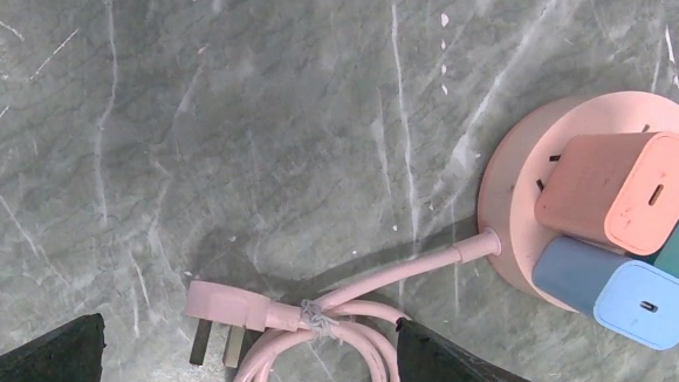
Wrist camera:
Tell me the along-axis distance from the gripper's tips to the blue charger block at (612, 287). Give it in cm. Something like 3.3 cm.
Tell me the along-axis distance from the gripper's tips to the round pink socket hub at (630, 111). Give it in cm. Something like 10.9 cm.
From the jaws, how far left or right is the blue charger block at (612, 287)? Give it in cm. Estimate: 13.4 cm to the right.
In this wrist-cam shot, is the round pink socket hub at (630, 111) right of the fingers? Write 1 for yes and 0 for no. 1
